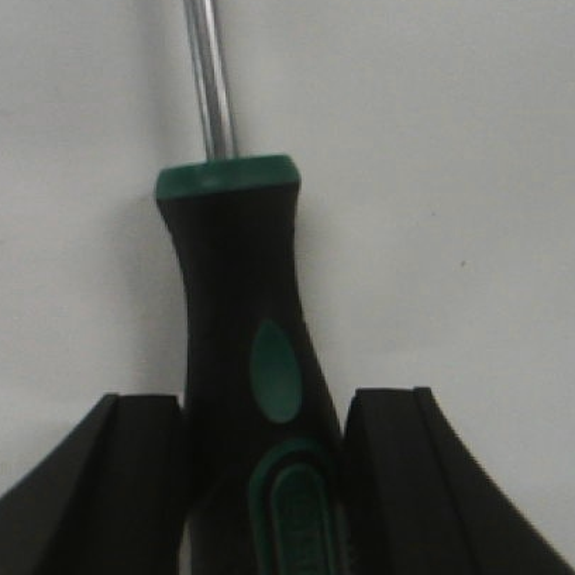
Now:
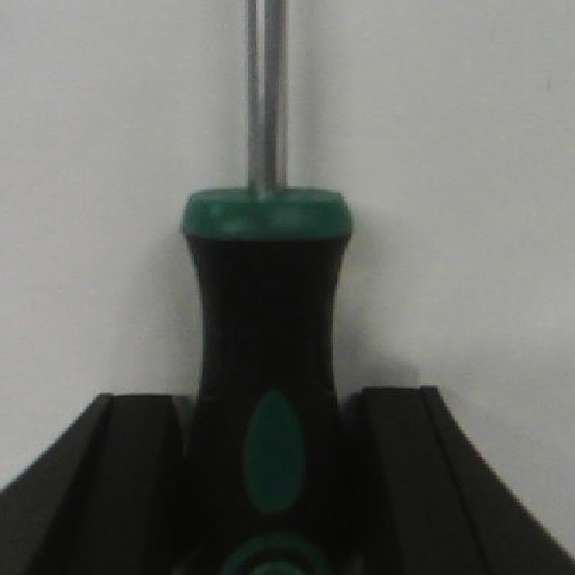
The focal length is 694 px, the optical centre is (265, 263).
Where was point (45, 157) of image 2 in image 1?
[44, 233]
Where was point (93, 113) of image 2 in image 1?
[98, 208]
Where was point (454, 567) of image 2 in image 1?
on the gripper
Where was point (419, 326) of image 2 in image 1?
hidden
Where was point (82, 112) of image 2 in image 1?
[88, 205]
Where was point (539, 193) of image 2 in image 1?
[427, 359]
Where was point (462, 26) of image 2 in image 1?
[400, 221]
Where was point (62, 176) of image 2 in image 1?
[54, 253]
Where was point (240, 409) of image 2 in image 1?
moved
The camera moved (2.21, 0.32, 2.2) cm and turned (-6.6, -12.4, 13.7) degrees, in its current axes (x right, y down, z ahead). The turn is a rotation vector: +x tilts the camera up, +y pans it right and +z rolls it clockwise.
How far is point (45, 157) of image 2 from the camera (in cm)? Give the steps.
Same point in image 1: (44, 233)
Lens distortion: small
With the camera's turn undone = (44, 233) rotated by (6.6, 12.4, -13.7) degrees = (189, 190)
Disparity in x = 189 - 45 = 144 px
Pixels from centre = 189 - 265 = -76 px
Depth = (focal length × move right - pixels from centre × move ahead) / disparity = (694 × 2.21 - (-76) × 2.2) / 144 = (1533.74 - (-167.2)) / 144 = 1700.94 / 144 = 11.8 cm
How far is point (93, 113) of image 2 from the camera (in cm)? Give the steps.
Same point in image 1: (98, 208)
Lens distortion: small
With the camera's turn undone = (98, 208) rotated by (6.6, 12.4, -13.7) degrees = (231, 153)
Disparity in x = 231 - 93 = 138 px
Pixels from centre = 231 - 265 = -34 px
Depth = (focal length × move right - pixels from centre × move ahead) / disparity = (694 × 2.21 - (-34) × 2.2) / 138 = (1533.74 - (-74.8)) / 138 = 1608.54 / 138 = 11.7 cm
